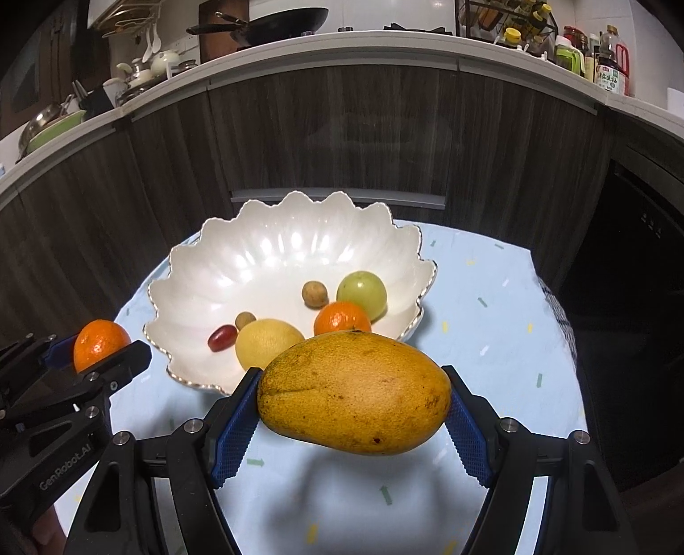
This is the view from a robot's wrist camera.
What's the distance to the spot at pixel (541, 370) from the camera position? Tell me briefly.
Estimated at 0.199 meters.
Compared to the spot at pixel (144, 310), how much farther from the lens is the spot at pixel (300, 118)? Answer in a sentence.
Depth difference is 0.261 meters.
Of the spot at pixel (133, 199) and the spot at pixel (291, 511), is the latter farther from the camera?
No
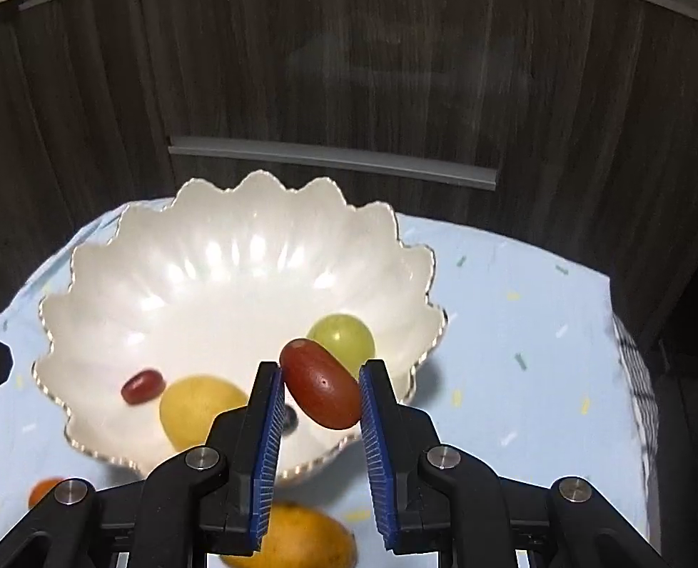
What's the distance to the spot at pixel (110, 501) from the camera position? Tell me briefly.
Estimated at 0.068 meters.
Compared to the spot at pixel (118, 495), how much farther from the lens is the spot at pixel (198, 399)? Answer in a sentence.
Depth difference is 0.160 meters.
